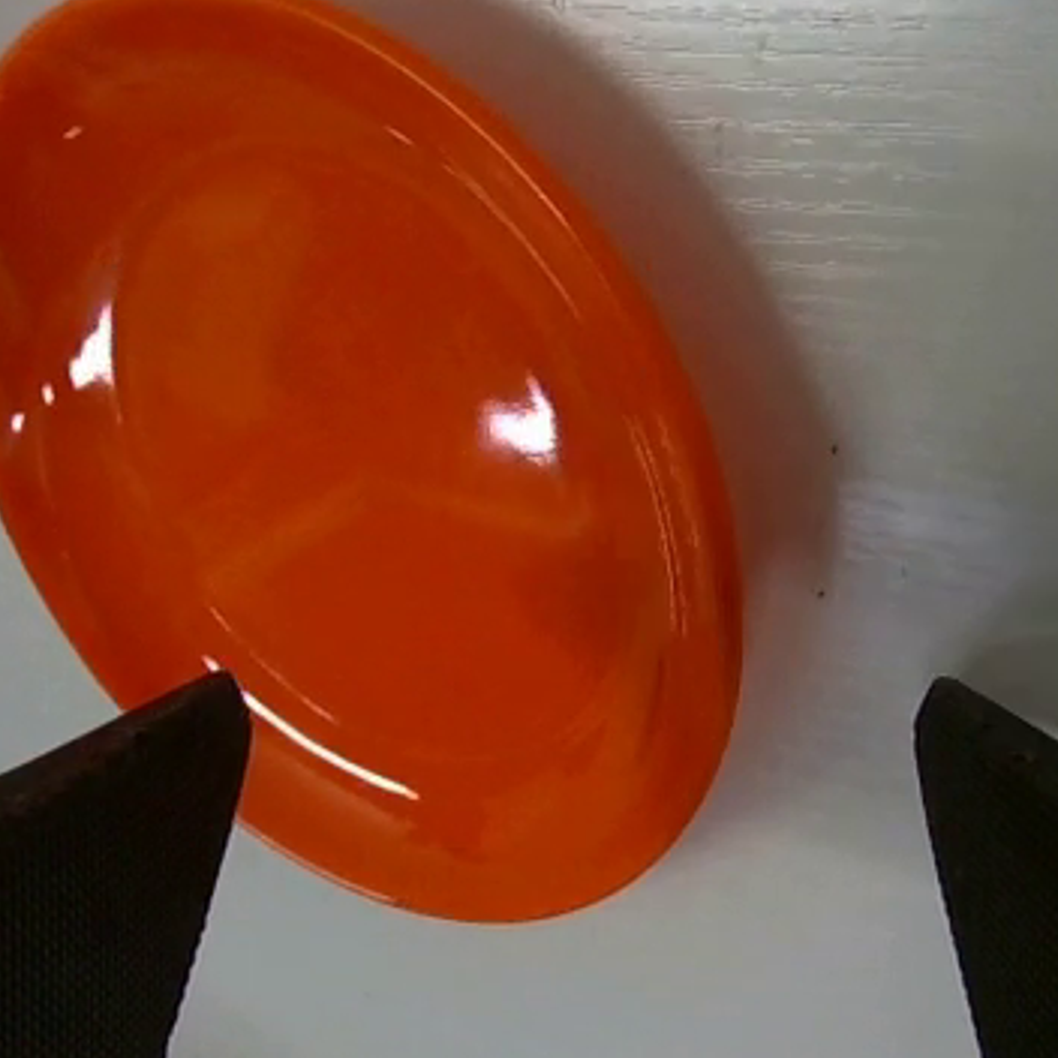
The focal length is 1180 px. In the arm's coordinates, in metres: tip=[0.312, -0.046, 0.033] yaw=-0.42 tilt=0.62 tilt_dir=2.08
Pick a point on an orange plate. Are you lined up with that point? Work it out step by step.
Orange plate: at (329, 395)
Spot straight below the gripper: (646, 635)
Error right in the picture ≈ -0.057 m
Error up in the picture ≈ 0.023 m
Picture right, in the arm's axes = (cos(yaw), sin(yaw)) = (cos(-0.42), sin(-0.42)) = (0.913, -0.408)
Picture up, in the arm's axes = (-sin(yaw), cos(yaw)) = (0.408, 0.913)
Move = error right × picture right + error up × picture up = -0.057 × (0.913, -0.408) + 0.023 × (0.408, 0.913) = (-0.043, 0.044) m
Target = tip + move = (0.312, -0.046) + (-0.043, 0.044) = (0.269, -0.002) m
Distance to move = √((-0.043)² + 0.044²) = 0.062 m
Lined up (within 0.02 m)? 0.062 ≥ 0.02, so no
